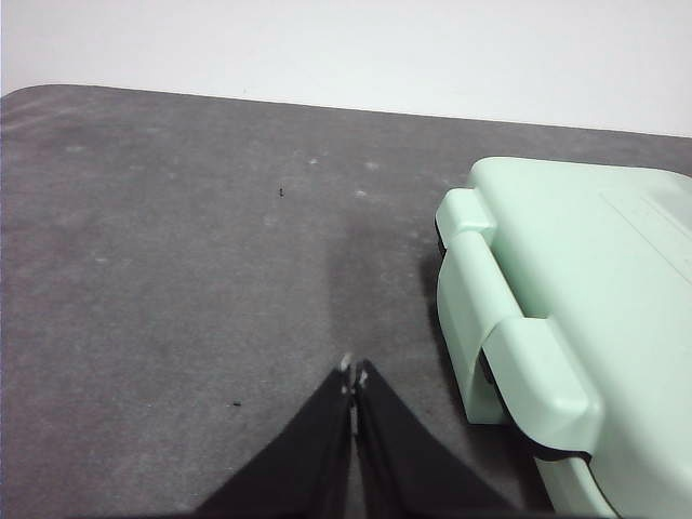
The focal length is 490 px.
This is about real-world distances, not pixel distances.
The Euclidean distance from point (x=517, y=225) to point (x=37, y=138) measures 47.4 cm.
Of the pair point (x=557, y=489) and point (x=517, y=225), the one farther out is point (x=517, y=225).
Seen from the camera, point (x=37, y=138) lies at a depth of 49.2 cm.
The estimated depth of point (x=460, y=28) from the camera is 63.7 cm.
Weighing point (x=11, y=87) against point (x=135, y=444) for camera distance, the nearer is point (x=135, y=444).
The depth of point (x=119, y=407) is 24.3 cm.
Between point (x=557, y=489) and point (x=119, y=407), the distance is 20.2 cm.
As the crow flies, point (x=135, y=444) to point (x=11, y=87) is 62.1 cm.
